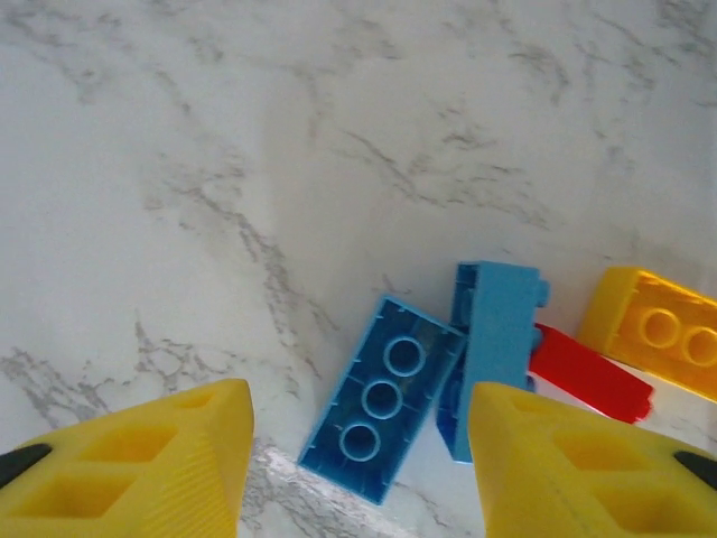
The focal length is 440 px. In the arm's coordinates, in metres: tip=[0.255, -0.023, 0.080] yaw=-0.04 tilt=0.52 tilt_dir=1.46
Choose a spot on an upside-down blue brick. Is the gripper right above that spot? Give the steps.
Upside-down blue brick: at (388, 395)
Spot straight below the gripper: (356, 355)
Offset right in the image ≈ 0.012 m
Offset up in the image ≈ -0.014 m
Image right, in the arm's axes = (cos(yaw), sin(yaw)) = (cos(-0.04), sin(-0.04)) = (0.999, -0.040)
Image up, in the arm's axes = (-sin(yaw), cos(yaw)) = (0.040, 0.999)
Move = offset right × image right + offset up × image up = 0.012 × (0.999, -0.040) + (-0.014) × (0.040, 0.999) = (0.011, -0.014) m
Goal = tip + move = (0.255, -0.023) + (0.011, -0.014) = (0.266, -0.037) m
Length of the move = √(0.011² + (-0.014)²) = 0.018 m
Lined up (within 0.02 m)? 0.018 < 0.02, so yes
